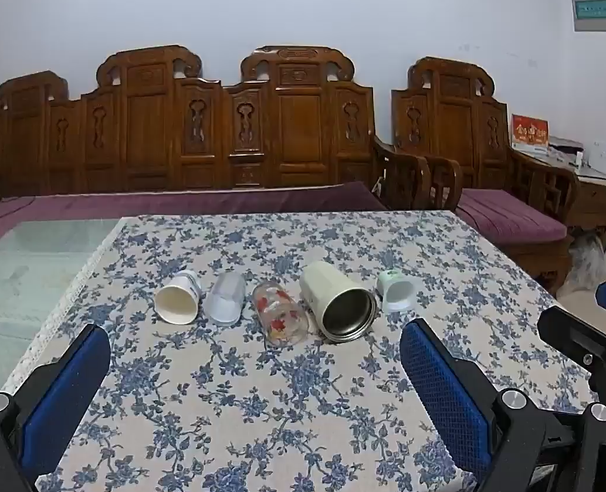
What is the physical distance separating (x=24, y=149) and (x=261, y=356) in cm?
173.9

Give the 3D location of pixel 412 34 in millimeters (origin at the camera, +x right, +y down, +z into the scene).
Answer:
(572, -1019, 1506)

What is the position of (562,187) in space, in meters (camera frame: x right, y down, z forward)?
(1.200, -0.234, 1.320)

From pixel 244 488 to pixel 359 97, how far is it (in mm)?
1598

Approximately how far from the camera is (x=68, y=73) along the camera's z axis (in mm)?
1359

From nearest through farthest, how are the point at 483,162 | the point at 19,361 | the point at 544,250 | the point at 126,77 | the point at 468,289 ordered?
the point at 19,361
the point at 468,289
the point at 544,250
the point at 126,77
the point at 483,162

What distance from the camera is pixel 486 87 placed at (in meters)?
1.602

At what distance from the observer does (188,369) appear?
1.511 ft

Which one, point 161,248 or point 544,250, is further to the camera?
point 544,250

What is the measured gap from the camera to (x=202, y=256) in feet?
2.473

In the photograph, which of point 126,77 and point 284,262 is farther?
point 126,77

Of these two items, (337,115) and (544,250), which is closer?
(544,250)

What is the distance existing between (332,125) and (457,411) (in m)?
1.614

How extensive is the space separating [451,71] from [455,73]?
0.026 meters

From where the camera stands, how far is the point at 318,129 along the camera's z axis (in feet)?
5.178

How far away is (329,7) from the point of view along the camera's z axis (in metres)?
1.420

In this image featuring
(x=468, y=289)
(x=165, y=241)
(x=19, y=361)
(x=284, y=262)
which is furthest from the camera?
(x=165, y=241)

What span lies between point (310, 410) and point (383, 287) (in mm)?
255

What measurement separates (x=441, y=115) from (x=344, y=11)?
0.692 meters

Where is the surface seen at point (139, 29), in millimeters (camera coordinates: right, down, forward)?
(-739, -1018, 1340)

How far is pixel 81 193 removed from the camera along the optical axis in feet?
4.853

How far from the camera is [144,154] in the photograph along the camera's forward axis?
4.911 feet

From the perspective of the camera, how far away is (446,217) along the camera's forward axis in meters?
1.019
